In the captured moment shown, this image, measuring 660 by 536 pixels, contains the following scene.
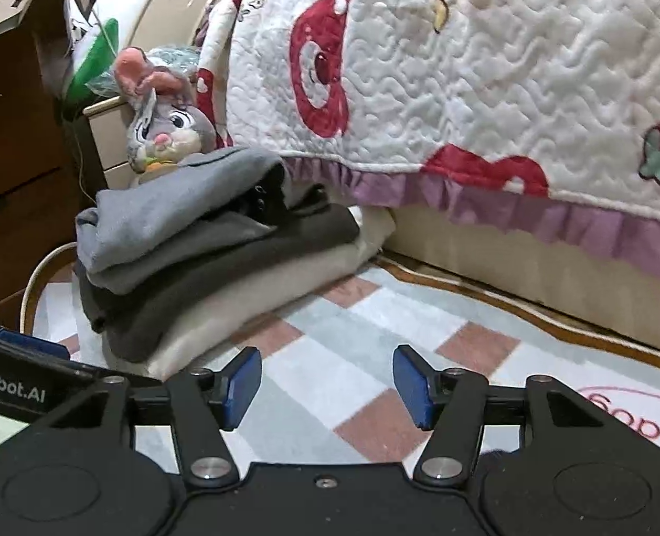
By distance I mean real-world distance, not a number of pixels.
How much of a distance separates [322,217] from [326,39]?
278 millimetres

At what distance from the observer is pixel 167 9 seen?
960mm

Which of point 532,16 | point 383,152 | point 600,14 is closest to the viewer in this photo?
point 600,14

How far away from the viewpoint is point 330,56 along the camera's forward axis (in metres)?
0.525

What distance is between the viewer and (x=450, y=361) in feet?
1.205

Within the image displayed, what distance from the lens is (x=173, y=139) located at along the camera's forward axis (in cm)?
74.2

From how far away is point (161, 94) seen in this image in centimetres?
74.1

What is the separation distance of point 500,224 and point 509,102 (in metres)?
0.134

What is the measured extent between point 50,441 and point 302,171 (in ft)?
2.260

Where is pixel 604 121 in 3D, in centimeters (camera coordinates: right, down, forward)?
(24.4, -12.9, 26.5)

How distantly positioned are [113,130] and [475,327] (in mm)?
889

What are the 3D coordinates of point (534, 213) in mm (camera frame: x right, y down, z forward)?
(215, -56, 367)

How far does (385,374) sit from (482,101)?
11.54 inches

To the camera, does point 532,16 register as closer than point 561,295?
Yes

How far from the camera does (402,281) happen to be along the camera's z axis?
0.519m

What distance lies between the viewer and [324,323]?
468mm

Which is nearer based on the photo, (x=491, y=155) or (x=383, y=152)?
(x=491, y=155)

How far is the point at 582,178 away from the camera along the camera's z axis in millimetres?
307

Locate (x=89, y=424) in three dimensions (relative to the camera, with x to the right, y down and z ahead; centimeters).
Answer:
(-5.5, 3.6, 7.2)

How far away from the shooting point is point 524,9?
276 millimetres

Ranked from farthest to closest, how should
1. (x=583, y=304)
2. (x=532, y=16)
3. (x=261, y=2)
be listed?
(x=261, y=2)
(x=583, y=304)
(x=532, y=16)

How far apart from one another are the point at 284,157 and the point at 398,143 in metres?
0.316

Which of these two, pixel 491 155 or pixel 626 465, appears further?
pixel 491 155
